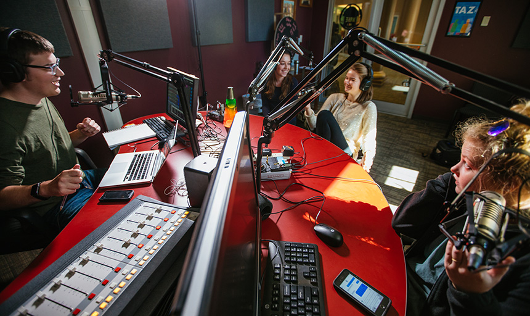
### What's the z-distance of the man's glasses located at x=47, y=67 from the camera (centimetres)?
117.2 centimetres.

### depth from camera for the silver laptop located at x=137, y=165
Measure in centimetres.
124.8 centimetres.

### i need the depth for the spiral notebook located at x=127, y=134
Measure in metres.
1.538 metres.

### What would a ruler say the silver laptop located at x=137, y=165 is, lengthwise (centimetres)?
38.0 centimetres.

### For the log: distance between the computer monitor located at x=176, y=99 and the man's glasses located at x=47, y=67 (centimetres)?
54.8 centimetres.

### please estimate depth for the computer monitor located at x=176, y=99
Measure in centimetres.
149.8 centimetres.

